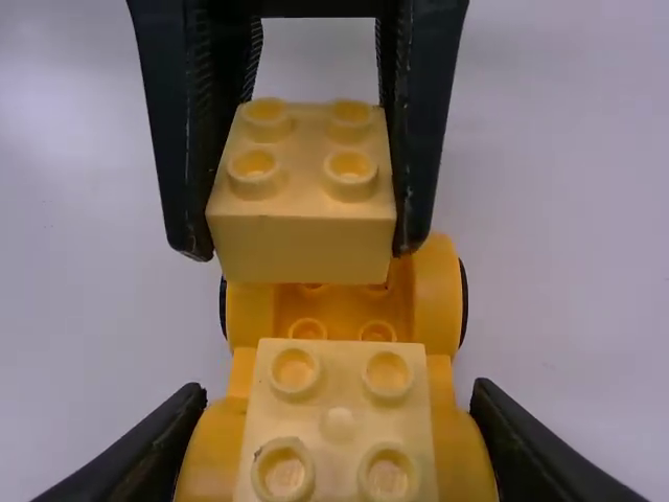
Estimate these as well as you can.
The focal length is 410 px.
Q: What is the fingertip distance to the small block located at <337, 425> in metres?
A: Around 0.028 meters, I'd say.
